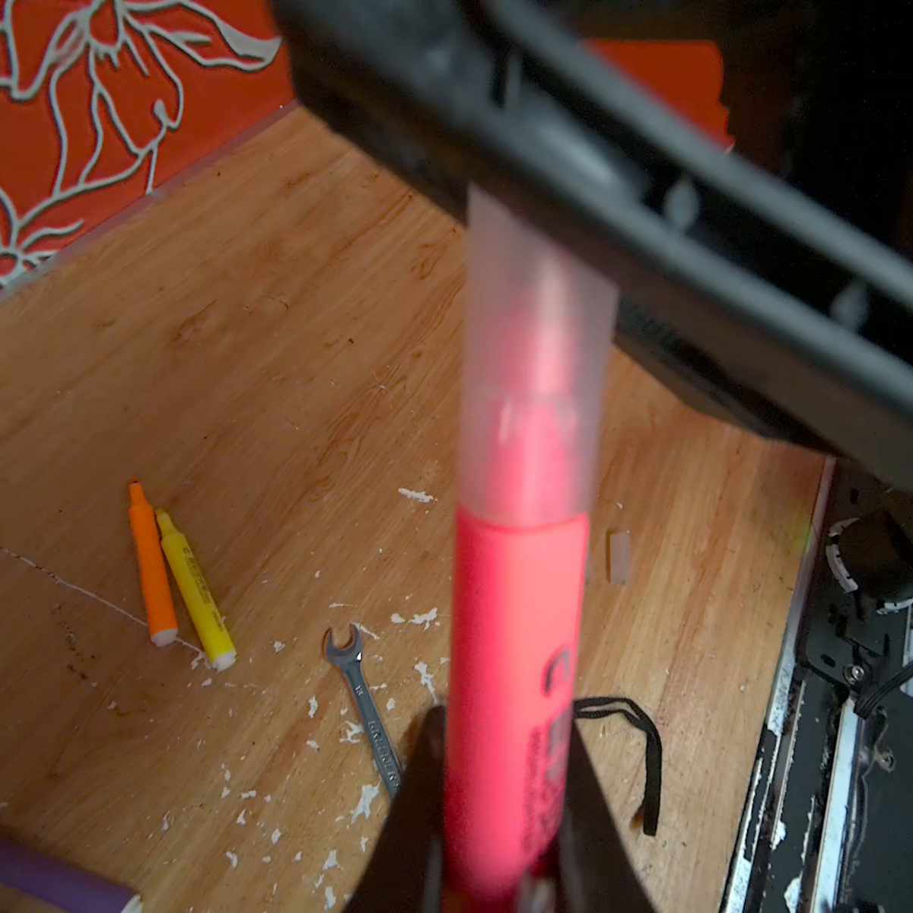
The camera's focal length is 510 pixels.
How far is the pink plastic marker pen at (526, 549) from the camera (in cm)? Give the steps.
Actual span ≈ 1.4 cm
Edge pixels: (456, 546), (586, 552)
Span in pixels = sqrt((586 - 456)^2 + (552 - 546)^2) = 130 px
Distance = focal length * actual span / span in pixels = 510 * 1.4 / 130 = 5.5 cm
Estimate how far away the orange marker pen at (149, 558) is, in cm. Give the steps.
Actual span ≈ 11.9 cm
Edge pixels: (135, 481), (166, 644)
Span in pixels = sqrt((166 - 135)^2 + (644 - 481)^2) = 166 px
Distance = focal length * actual span / span in pixels = 510 * 11.9 / 166 = 36.6 cm
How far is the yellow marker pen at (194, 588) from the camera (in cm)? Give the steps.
Actual span ≈ 12.1 cm
Edge pixels: (161, 509), (227, 667)
Span in pixels = sqrt((227 - 161)^2 + (667 - 509)^2) = 171 px
Distance = focal length * actual span / span in pixels = 510 * 12.1 / 171 = 36.1 cm
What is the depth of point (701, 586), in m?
0.40
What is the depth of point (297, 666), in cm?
34.4
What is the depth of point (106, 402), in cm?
42.2
